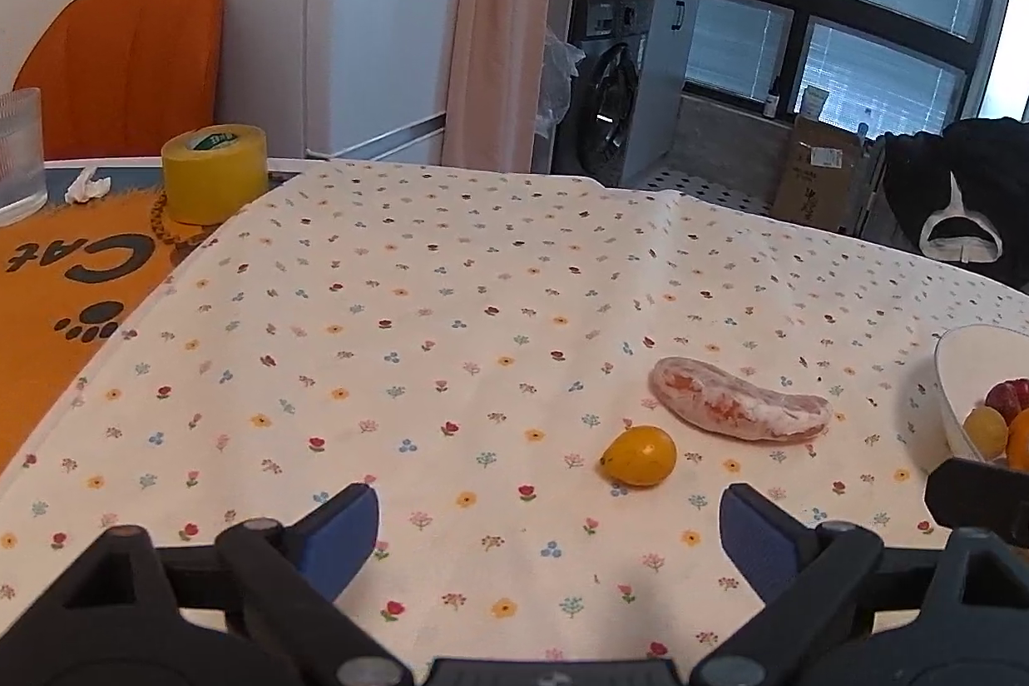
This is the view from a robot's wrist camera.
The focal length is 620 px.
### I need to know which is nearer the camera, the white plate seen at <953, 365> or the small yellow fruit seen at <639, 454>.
The closer one is the small yellow fruit.

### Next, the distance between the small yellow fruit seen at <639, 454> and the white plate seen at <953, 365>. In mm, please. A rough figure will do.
They're about 205 millimeters apart.

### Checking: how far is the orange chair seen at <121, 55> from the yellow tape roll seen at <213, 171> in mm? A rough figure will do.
My estimate is 725 millimeters.

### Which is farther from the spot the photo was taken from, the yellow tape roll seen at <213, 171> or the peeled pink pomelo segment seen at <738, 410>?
The more distant is the yellow tape roll.

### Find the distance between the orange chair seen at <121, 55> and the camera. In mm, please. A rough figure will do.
Close to 759 millimeters.

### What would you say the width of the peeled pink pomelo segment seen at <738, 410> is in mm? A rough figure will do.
Approximately 27 millimeters.

